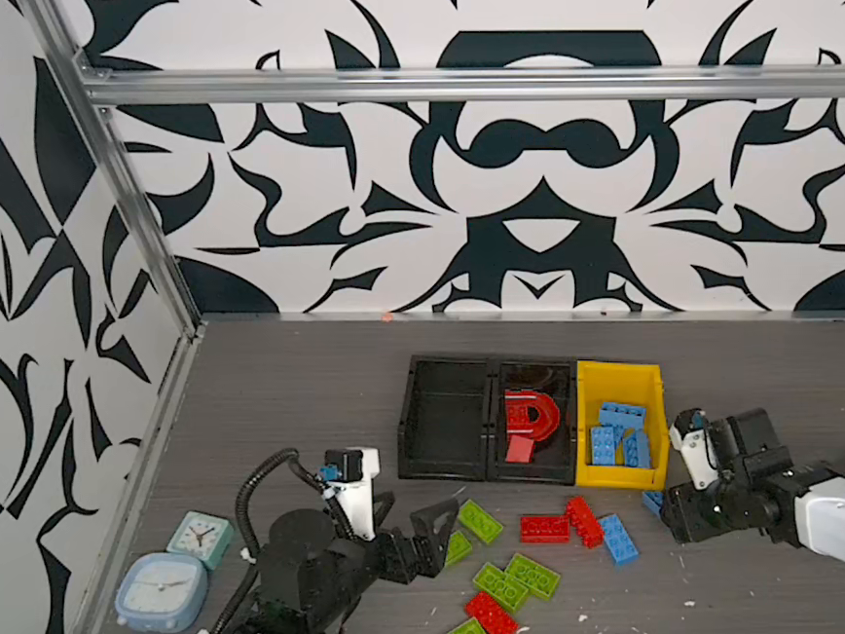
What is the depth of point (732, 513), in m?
0.78
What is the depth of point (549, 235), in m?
1.17
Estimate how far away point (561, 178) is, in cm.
109.0
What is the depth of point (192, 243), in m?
1.17
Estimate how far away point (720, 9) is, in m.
0.91
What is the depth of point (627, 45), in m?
0.94
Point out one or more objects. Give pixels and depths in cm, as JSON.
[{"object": "red lego flat", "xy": [535, 529], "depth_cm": 97.9}, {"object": "red lego", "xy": [500, 626], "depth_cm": 88.8}, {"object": "blue square alarm clock", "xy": [156, 592], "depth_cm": 89.8}, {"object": "small green alarm clock", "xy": [206, 537], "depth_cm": 95.7}]
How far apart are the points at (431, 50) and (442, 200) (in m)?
0.23
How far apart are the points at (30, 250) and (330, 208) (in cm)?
40.2
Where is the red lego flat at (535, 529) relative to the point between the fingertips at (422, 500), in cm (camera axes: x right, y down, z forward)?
13.5, 5.9, 14.6
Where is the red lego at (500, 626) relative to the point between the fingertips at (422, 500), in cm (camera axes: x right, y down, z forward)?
8.9, 16.0, 5.5
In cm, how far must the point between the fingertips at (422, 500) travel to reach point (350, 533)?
10.9
